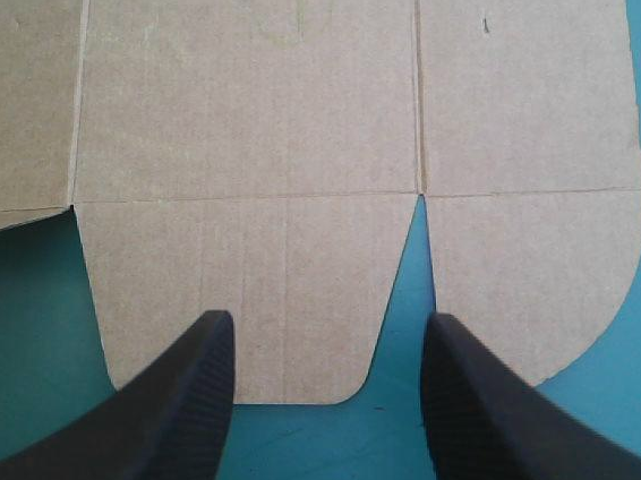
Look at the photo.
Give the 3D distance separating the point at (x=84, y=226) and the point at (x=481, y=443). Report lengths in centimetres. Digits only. 25.2
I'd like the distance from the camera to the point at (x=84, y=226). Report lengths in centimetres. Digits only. 28.8
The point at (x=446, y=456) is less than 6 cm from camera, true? No.
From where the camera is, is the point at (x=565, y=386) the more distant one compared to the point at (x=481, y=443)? Yes.
